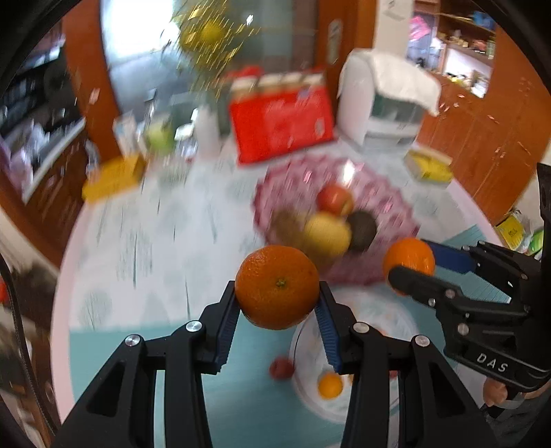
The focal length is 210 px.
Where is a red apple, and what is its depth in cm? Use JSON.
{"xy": [334, 200], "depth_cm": 34.1}
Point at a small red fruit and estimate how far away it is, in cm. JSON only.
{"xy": [281, 368], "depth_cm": 21.2}
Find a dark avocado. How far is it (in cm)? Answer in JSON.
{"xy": [362, 230], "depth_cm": 30.6}
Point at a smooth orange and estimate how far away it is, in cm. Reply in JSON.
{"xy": [277, 287], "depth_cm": 9.5}
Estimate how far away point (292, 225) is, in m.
0.275
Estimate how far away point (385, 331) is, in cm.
25.7
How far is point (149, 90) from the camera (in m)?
0.420
